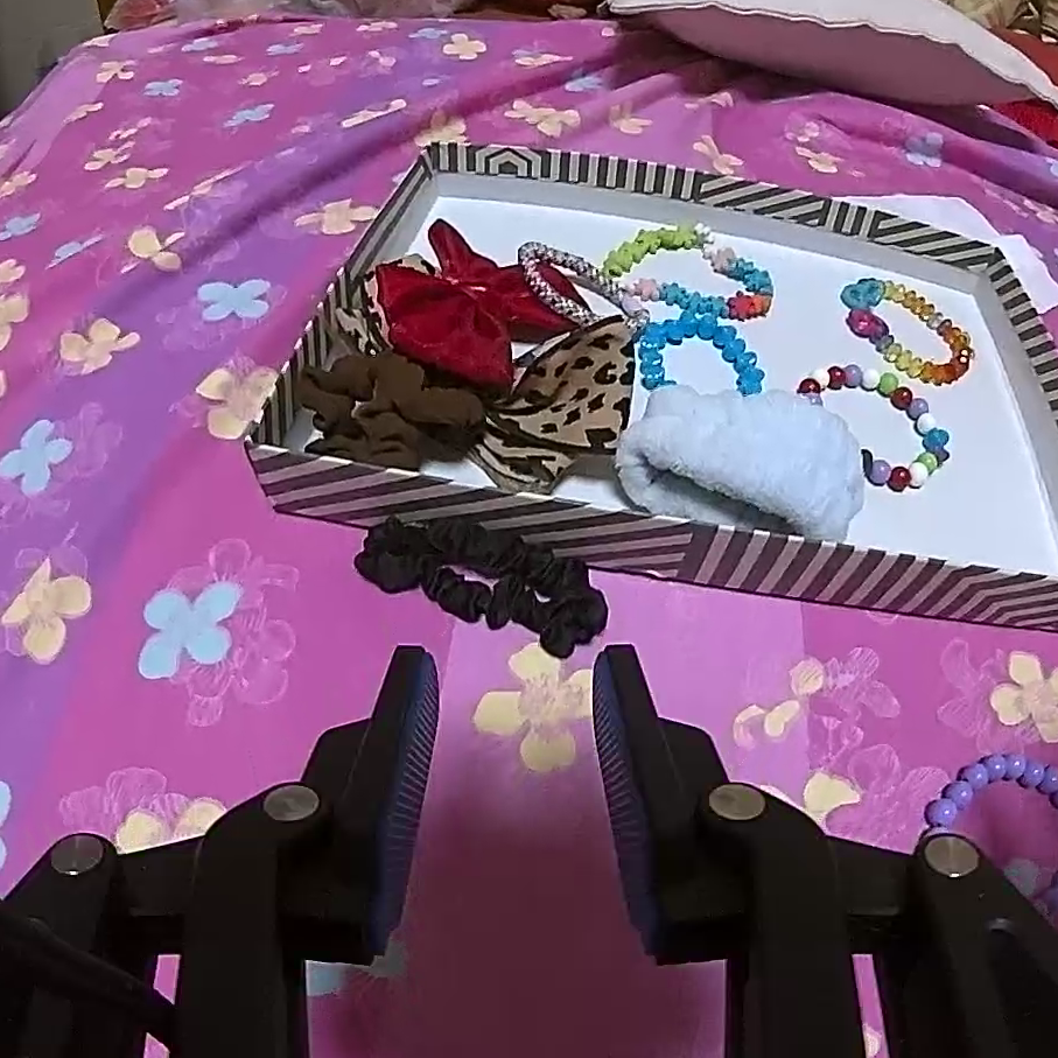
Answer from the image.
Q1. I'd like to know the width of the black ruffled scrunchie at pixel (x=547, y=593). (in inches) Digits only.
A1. 1.2

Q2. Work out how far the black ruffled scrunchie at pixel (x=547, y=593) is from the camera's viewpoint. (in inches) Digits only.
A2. 8.8

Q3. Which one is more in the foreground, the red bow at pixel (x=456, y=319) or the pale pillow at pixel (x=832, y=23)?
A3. red bow

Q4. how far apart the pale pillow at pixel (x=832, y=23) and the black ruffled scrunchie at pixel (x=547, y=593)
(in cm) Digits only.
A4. 49.2

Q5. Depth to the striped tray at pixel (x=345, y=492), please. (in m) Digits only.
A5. 0.230

